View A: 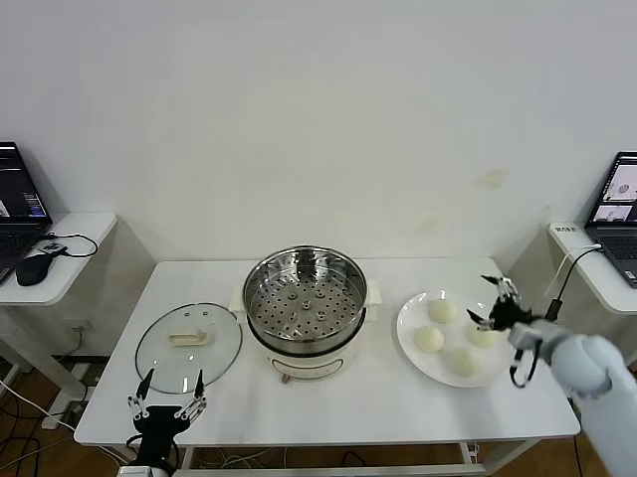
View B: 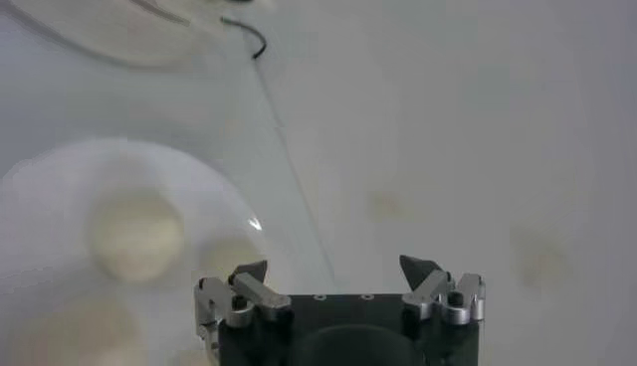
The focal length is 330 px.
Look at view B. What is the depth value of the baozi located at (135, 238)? approximately 301 millimeters
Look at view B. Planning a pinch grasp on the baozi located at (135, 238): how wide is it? approximately 83 millimeters
